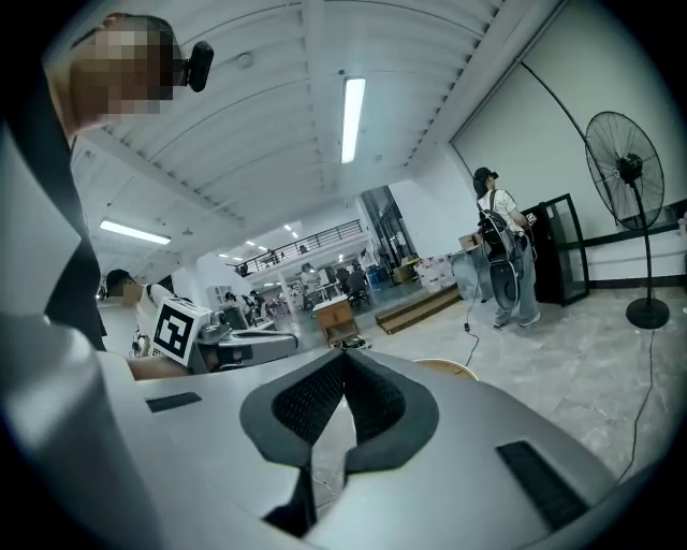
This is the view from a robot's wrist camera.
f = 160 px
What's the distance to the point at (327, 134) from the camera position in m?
1.77m.

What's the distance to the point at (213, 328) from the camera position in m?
0.18m.

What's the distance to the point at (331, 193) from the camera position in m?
3.09m.

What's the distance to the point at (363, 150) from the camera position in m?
2.34m.

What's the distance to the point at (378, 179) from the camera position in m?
3.17m.

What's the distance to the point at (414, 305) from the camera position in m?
2.76m.

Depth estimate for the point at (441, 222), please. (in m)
3.01m.

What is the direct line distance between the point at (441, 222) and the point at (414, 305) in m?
1.81m.

